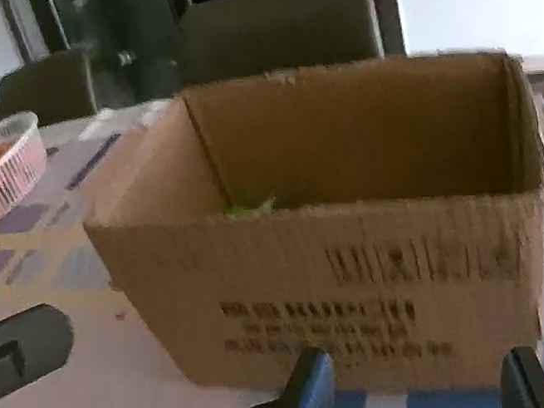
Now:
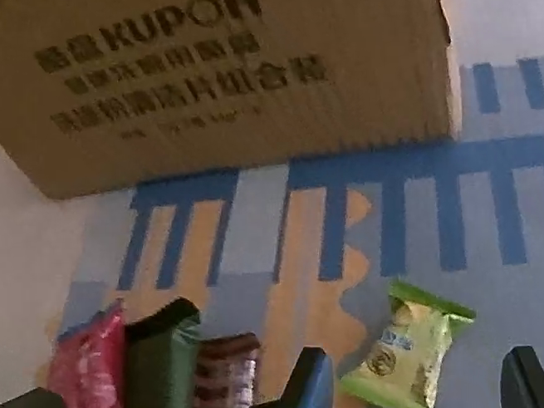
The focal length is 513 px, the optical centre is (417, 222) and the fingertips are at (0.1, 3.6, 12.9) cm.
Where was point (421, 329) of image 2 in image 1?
out of view
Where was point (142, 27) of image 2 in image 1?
[320, 309]
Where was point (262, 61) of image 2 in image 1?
[407, 341]
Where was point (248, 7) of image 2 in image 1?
[406, 312]
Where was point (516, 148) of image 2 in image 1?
out of view
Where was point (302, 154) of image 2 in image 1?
[418, 389]
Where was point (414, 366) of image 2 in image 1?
out of view
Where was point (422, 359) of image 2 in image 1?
out of view
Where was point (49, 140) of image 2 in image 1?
[209, 347]
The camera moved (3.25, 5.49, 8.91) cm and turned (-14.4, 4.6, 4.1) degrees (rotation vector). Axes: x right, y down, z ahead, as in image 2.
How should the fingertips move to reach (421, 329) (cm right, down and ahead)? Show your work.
Same point in image 1: out of view, so can't triangulate
Depth by eye ≈ 16.1 cm
Right of the camera = (x - centre x) * depth / focal length = (421 - 417) * 16.1 / 513 = 0.1 cm
Down from the camera = (y - centre y) * depth / focal length = (329 - 222) * 16.1 / 513 = 3.4 cm
From the fingertips = (right, down, depth) - fingertips = (0.1, 3.4, 16.1) - (0.1, 3.6, 12.9) = (0.0, -0.2, 3.2) cm
Is that point where the fingertips would close? no
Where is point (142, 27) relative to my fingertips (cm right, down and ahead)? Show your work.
Same point in image 1: (320, 309)
Lens distortion: too large to triangulate
Depth by eye ≈ 15.5 cm
Right of the camera ≈ -9.8 cm
Down from the camera ≈ -7.0 cm
From the fingertips = (right, down, depth) - fingertips = (-9.8, -7.0, 15.5) - (0.1, 3.6, 12.9) = (-9.9, -10.6, 2.6) cm
Is that point where the fingertips would close? no
